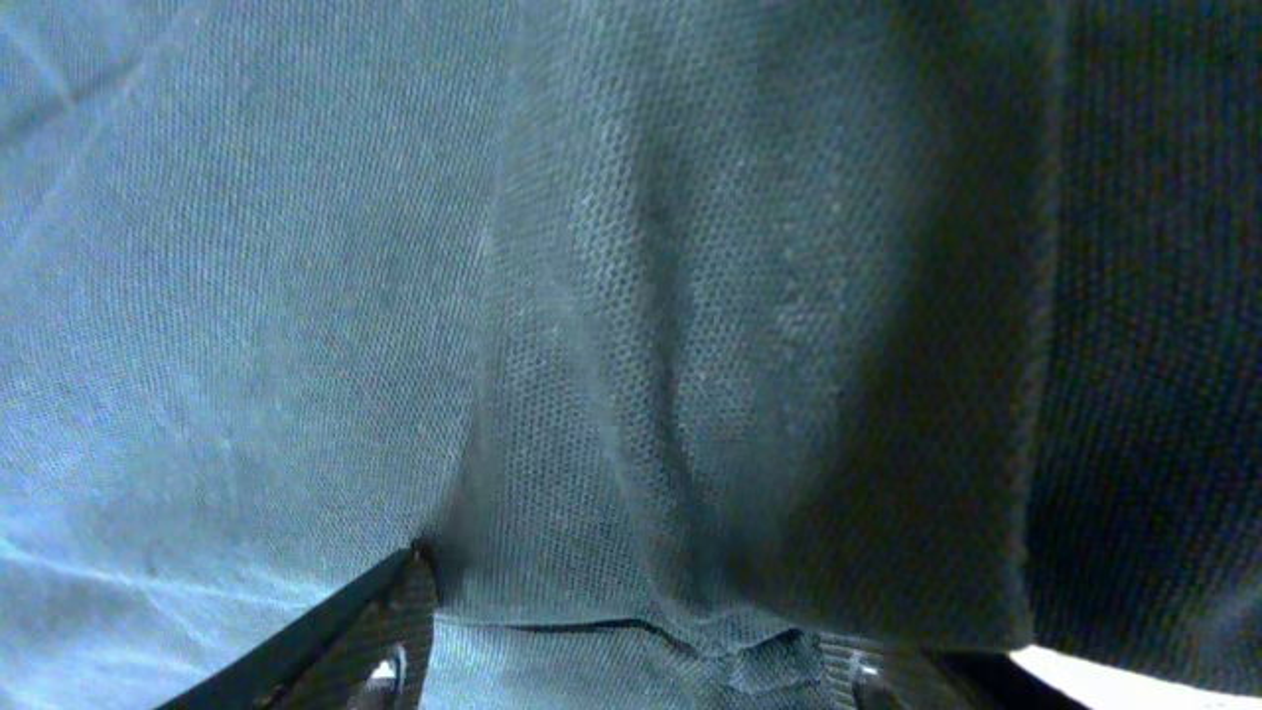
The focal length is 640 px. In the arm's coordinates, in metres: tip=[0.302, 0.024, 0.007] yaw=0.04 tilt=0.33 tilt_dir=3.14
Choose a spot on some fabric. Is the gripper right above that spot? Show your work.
Fabric: pixel (716, 306)
Going straight down, the gripper lands at: (623, 587)
Gap right in the picture ≈ 0.011 m
Gap up in the picture ≈ 0.045 m
Picture right, in the arm's axes = (cos(yaw), sin(yaw)) = (cos(0.04), sin(0.04)) = (0.999, 0.040)
Picture up, in the arm's axes = (-sin(yaw), cos(yaw)) = (-0.040, 0.999)
Move = gap right * picture right + gap up * picture up = 0.011 * (0.999, 0.040) + 0.045 * (-0.040, 0.999) = (0.009, 0.045) m
Target = tip + move = (0.302, 0.024) + (0.009, 0.045) = (0.311, 0.069) m
Length of the move = sqrt(0.009^2 + 0.045^2) = 0.046 m
Lined up (within 0.02 m)? 0.046 >= 0.02, so no
